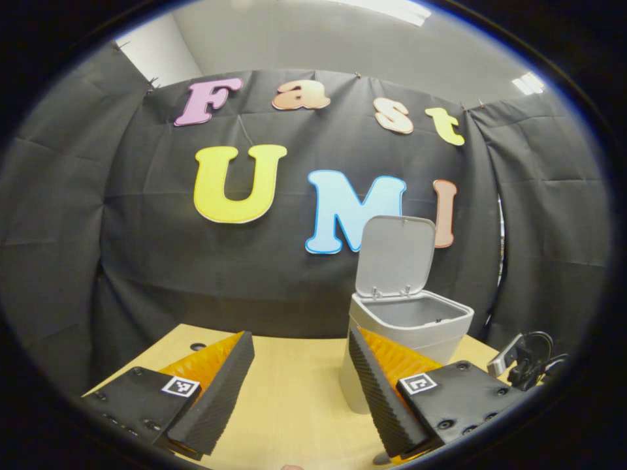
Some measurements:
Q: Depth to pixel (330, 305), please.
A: 0.671 m
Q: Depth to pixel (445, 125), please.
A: 0.734 m
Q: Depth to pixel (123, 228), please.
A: 0.575 m
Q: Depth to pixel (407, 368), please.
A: 0.076 m
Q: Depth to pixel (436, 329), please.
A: 0.234 m
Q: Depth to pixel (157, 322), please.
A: 0.590 m
